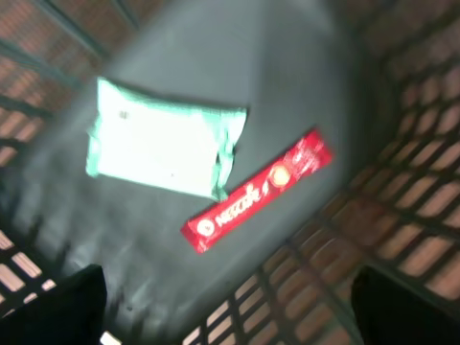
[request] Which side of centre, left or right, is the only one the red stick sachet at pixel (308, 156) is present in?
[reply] right
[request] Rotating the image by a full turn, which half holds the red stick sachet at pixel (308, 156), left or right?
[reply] right
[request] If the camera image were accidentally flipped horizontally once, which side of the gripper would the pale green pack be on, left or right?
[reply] right
